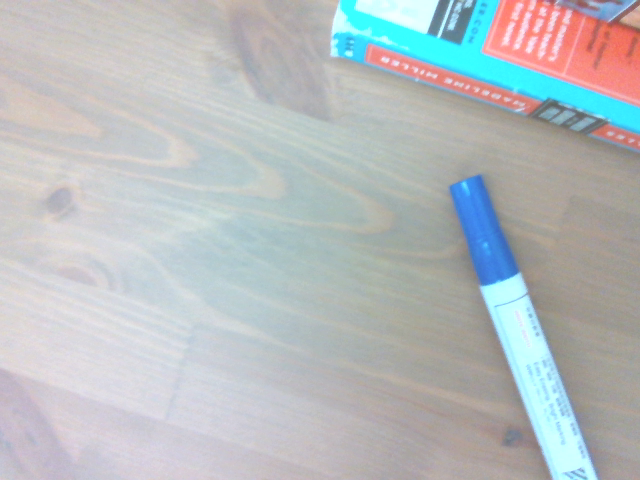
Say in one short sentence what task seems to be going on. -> No task is clearly under way, though the gripper may be about to pick something up from the wooden surface.
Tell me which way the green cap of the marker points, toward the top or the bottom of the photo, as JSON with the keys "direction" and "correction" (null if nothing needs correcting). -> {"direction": "top", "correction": "The marker's cap is blue, not green."}
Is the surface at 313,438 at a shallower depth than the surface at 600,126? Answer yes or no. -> No
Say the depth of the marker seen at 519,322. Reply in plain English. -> I'd say 0.225 m.
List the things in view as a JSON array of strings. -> ["marker", "book", "wooden table"]
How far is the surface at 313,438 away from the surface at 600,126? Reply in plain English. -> Roughly 0.162 m.
